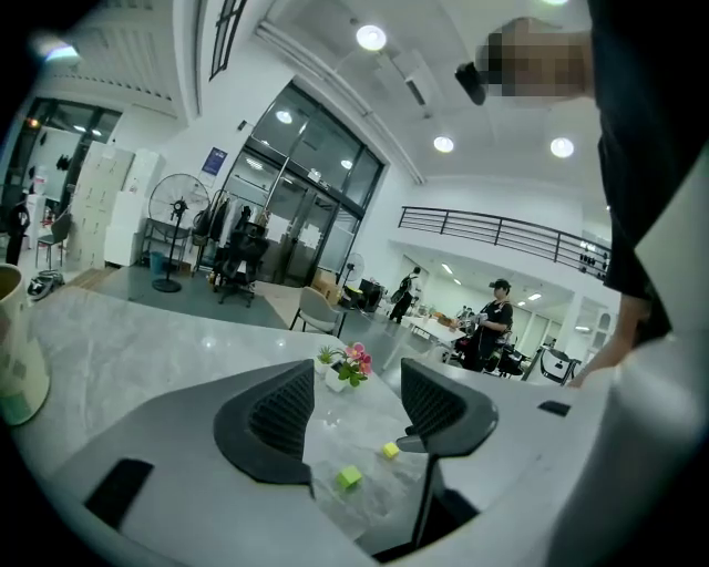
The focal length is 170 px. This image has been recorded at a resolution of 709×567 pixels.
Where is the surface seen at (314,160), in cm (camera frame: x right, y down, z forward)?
(-110.8, -292.5, 346.2)

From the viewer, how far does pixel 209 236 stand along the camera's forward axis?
234.5cm

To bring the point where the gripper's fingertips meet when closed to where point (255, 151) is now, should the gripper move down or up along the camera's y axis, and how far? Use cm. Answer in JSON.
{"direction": "up", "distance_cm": 262.7}

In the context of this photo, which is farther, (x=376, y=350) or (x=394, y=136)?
(x=394, y=136)

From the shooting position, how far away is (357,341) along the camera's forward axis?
2.545 meters

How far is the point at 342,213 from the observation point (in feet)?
14.807

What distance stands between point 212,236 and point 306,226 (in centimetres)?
208.0

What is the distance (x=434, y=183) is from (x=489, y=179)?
1808 mm

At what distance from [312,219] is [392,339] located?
334.0cm

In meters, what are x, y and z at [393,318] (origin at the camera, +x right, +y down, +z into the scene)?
(1.023, 1.142, 4.920)

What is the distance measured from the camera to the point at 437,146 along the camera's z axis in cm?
362.0

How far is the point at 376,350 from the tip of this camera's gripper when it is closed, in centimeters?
259.3

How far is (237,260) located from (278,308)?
102.1 cm

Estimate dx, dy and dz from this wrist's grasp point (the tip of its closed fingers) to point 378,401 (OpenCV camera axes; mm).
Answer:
(50, 330, 351)

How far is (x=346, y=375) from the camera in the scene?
42.0 cm

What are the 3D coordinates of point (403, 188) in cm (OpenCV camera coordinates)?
(154.7, -324.7, 537.7)

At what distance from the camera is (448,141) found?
3.264 meters

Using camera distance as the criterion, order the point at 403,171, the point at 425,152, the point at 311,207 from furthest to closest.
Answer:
the point at 403,171 > the point at 425,152 > the point at 311,207

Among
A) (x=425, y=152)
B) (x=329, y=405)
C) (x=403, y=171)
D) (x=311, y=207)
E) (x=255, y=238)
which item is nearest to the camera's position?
(x=329, y=405)

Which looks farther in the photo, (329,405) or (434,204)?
(434,204)

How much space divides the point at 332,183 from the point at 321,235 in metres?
1.431

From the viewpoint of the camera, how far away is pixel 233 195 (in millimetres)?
2341

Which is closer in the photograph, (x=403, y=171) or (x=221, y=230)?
(x=221, y=230)

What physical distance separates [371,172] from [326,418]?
584.0 cm

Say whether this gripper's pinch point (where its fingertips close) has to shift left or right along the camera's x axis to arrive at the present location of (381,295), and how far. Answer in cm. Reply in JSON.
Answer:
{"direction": "right", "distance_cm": 65.2}

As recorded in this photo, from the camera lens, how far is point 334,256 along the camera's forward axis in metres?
4.741

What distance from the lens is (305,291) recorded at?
1524mm
